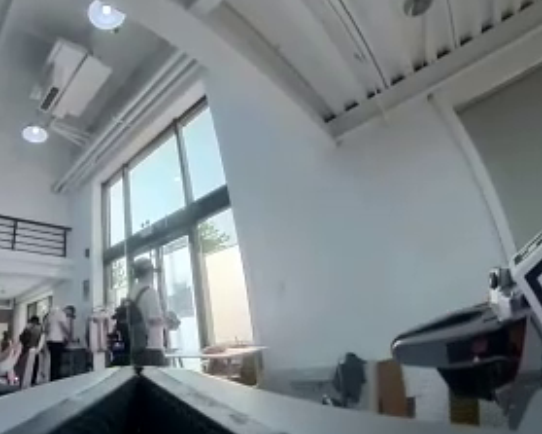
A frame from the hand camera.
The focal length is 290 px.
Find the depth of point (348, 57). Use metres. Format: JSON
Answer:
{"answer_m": 2.52}
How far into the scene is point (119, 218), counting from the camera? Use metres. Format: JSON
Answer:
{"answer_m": 5.86}
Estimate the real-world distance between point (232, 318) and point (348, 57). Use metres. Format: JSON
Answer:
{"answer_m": 3.23}
